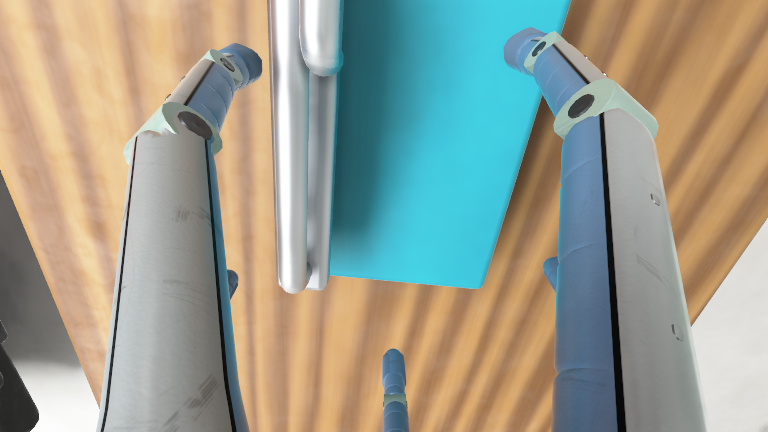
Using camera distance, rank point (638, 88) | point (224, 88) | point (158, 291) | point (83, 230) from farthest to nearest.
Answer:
1. point (83, 230)
2. point (638, 88)
3. point (224, 88)
4. point (158, 291)

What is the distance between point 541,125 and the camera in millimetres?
292

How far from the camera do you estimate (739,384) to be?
5.445ft

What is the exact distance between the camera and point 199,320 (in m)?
0.04

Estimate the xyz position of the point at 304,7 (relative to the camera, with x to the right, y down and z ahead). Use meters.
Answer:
(-0.030, -0.079, 0.120)

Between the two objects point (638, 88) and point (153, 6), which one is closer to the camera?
point (153, 6)

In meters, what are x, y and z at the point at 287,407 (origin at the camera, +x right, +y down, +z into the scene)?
(-0.140, 0.278, 0.462)

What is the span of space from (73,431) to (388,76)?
8.985 ft

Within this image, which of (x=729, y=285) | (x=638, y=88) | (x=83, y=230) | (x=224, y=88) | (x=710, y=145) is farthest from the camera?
(x=729, y=285)

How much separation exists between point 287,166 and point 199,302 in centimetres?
11.8

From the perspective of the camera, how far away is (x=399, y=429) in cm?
15.6

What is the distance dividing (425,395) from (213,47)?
48.0 centimetres

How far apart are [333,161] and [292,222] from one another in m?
0.04

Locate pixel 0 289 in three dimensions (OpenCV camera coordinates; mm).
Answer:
(-1669, 320, 1387)

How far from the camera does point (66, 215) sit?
33.0 cm

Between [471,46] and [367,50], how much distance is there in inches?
2.54

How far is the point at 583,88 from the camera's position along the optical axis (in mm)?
70

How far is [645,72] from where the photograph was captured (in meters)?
0.27

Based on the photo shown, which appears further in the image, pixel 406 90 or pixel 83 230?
pixel 83 230

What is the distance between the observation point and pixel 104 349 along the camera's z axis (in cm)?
41.2

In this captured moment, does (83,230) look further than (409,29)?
Yes

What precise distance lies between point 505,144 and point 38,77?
0.39m

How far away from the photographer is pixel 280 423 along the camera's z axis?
478 millimetres
